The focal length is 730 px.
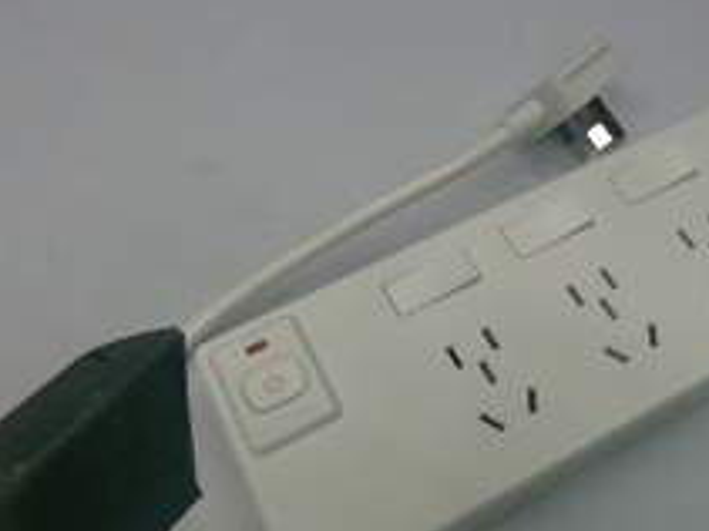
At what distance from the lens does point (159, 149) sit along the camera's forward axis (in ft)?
1.00

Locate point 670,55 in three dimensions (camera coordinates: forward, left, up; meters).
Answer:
(0.305, -0.135, 0.090)

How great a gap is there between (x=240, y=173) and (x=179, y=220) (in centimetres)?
3.0

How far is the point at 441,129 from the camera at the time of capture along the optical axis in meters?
0.30

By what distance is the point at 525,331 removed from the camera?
0.721 feet

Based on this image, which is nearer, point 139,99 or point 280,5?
point 139,99

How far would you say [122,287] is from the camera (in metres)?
0.27

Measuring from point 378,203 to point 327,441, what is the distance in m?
0.08

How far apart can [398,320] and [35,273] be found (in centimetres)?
14.0

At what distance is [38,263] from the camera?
28.1 centimetres

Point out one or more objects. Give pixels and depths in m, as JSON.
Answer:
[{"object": "power strip", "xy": [566, 344], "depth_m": 0.216}, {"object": "power button", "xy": [273, 388], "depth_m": 0.216}]

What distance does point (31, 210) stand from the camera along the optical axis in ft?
0.97

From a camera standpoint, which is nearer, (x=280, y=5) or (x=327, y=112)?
(x=327, y=112)

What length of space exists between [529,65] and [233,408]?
7.57 inches

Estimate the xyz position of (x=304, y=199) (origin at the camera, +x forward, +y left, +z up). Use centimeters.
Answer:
(28.5, 1.8, 2.5)

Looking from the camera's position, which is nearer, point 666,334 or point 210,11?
point 666,334

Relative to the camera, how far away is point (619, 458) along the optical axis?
0.22 metres

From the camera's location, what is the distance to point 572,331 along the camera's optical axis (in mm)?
218
